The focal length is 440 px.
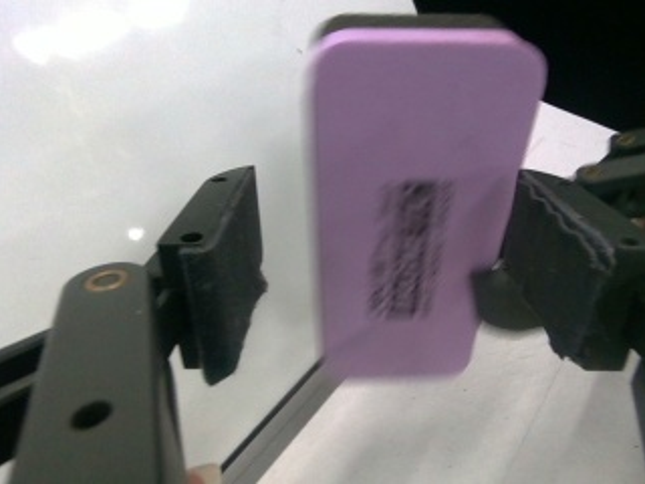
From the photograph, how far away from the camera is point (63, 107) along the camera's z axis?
0.472 feet

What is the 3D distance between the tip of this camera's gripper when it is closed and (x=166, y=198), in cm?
9.0

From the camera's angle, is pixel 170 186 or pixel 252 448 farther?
pixel 252 448

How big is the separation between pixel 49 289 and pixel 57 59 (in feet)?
0.235

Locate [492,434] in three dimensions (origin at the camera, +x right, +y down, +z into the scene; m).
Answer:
(0.083, 0.094, 0.207)

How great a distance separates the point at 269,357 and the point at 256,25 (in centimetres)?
14.0

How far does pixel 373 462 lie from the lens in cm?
19.8

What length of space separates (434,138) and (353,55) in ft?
0.076

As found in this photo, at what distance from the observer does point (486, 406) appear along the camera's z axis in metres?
0.215

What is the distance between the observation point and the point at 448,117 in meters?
0.087

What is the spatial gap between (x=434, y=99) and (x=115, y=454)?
77mm

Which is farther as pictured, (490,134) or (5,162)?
(5,162)

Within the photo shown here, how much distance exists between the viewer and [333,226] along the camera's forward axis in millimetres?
100

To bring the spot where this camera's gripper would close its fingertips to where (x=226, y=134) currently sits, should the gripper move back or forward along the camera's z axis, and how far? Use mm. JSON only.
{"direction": "forward", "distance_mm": 70}

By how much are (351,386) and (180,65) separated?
16.4 centimetres

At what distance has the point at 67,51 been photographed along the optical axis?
145mm

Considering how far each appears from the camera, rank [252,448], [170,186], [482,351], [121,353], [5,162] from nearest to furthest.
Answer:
[121,353], [5,162], [170,186], [252,448], [482,351]

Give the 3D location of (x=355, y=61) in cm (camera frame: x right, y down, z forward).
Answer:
(0.6, -3.4, 8.3)

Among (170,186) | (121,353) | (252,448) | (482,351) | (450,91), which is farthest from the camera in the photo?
(482,351)

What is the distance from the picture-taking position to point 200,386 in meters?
0.168

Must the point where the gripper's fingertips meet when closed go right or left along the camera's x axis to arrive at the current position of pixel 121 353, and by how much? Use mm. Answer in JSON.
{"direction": "left", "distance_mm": 37}

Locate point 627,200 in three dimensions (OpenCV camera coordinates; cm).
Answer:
(10.3, -1.4, 13.9)

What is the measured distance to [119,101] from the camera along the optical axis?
0.154 m

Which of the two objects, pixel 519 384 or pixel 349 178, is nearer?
pixel 349 178

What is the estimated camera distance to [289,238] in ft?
0.635

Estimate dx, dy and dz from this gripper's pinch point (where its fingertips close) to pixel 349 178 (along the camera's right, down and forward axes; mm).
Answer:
(-8, -9, -12)
